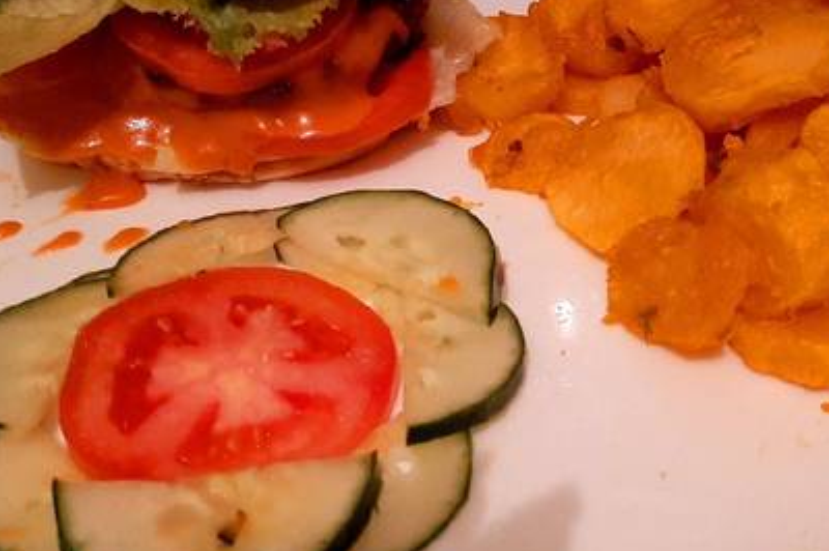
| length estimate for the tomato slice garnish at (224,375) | 0.06 m |
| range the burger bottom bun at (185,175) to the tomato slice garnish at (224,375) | 0.08 m |
